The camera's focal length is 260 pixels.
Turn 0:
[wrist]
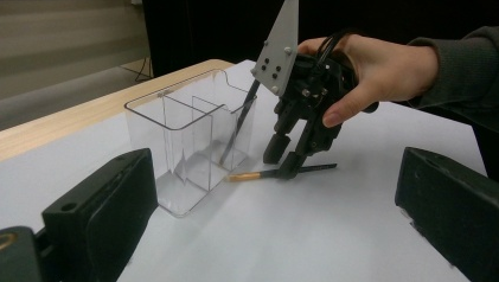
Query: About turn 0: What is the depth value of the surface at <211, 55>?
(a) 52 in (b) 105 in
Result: a
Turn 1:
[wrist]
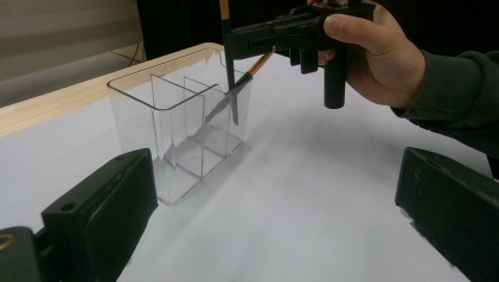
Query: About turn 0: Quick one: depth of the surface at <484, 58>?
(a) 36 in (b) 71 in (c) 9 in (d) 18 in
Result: c
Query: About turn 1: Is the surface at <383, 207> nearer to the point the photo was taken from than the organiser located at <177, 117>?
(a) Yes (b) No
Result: b
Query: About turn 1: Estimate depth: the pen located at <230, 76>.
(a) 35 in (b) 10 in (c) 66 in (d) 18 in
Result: b
